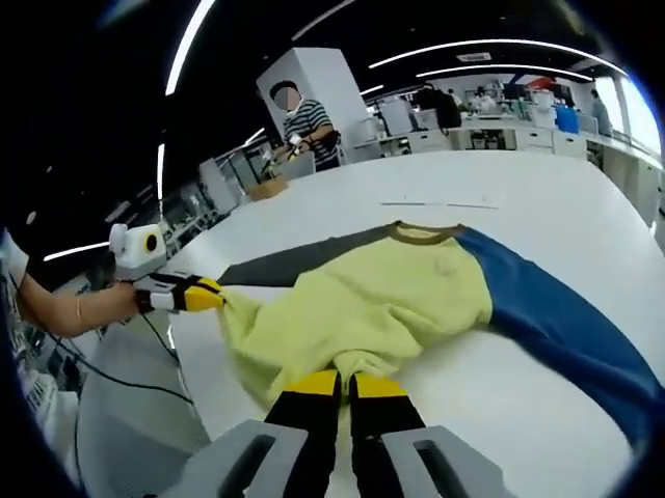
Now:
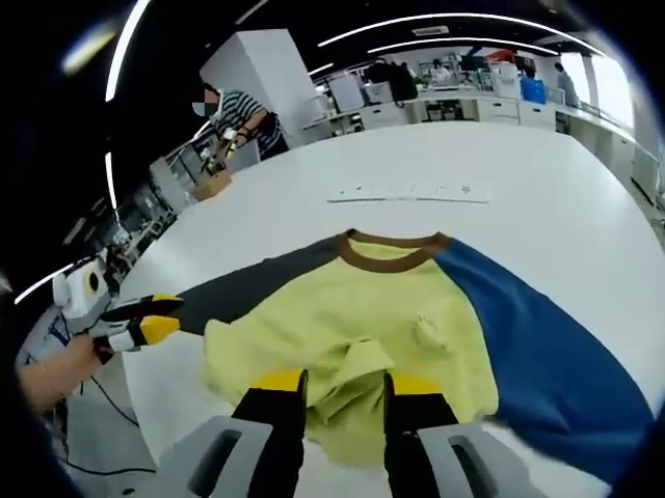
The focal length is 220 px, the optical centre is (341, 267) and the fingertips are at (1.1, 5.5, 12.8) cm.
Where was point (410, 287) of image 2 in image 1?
[436, 253]
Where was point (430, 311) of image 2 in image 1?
[448, 267]
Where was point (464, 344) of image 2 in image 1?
[471, 283]
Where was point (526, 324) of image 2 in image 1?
[518, 277]
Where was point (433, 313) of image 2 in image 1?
[450, 268]
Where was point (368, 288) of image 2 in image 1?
[407, 254]
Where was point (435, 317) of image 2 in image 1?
[452, 270]
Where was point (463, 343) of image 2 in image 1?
[470, 282]
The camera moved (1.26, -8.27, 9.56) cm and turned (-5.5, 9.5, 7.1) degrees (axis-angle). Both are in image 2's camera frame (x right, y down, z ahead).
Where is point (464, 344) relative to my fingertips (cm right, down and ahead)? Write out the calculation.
In image 1: (471, 283)
Lens distortion: too large to triangulate
Estimated depth ≈ 14.5 cm
Right of the camera ≈ 9.6 cm
Down from the camera ≈ 6.1 cm
From the fingertips = (right, down, depth) − fingertips = (9.6, 6.1, 14.5) − (1.1, 5.5, 12.8) = (8.5, 0.6, 1.7) cm
Between the fingers? no
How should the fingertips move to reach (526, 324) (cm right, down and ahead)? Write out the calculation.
In image 1: (518, 277)
Lens distortion: too large to triangulate
Estimated depth ≈ 13.4 cm
Right of the camera ≈ 15.8 cm
Down from the camera ≈ 4.9 cm
From the fingertips = (right, down, depth) − fingertips = (15.8, 4.9, 13.4) − (1.1, 5.5, 12.8) = (14.7, -0.6, 0.6) cm
Between the fingers? no
